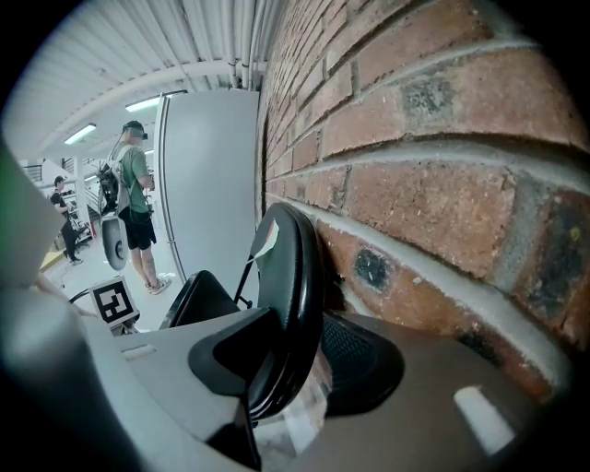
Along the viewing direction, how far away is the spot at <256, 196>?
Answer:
roughly 76.9 cm
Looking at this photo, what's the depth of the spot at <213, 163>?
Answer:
roughly 59.5 cm
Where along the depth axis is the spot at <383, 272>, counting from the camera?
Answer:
roughly 8.4 cm
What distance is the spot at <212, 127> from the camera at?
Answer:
roughly 52.3 cm
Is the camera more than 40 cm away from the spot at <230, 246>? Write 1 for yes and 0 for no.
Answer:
1
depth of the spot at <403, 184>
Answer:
roughly 6.6 cm
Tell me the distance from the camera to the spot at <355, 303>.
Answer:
roughly 11.2 cm
